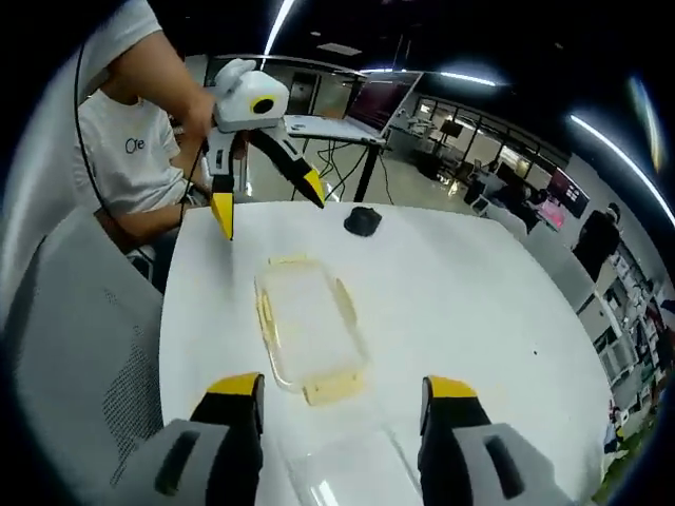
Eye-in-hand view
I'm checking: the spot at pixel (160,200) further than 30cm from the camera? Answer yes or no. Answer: yes
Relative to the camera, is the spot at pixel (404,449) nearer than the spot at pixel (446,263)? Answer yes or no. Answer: yes
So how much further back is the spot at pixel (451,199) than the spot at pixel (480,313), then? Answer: 299.1cm
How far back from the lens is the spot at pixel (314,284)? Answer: 30.4cm
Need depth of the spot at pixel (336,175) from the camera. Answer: 265.4cm
